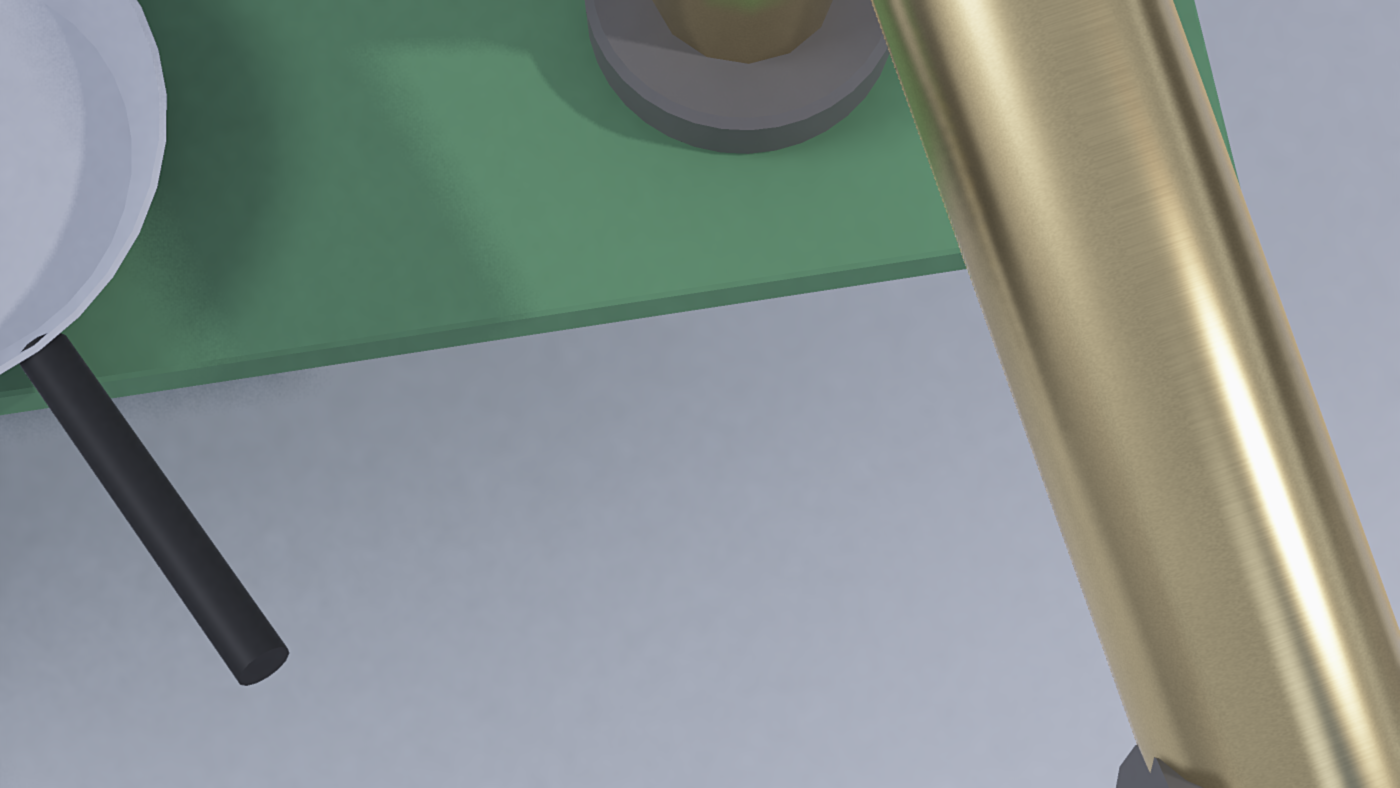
Input: Need depth of the point at (435, 676) from the camera.
Options: 648cm | 151cm | 245cm | 399cm
Output: 151cm
Input: Need depth of the point at (542, 785) from the camera.
Options: 84cm | 149cm
Output: 149cm
Input: Need depth of the point at (147, 163) from the camera.
Options: 49cm | 76cm
Output: 76cm
Input: Need depth of the point at (138, 248) from the camera.
Options: 42cm | 78cm
Output: 78cm
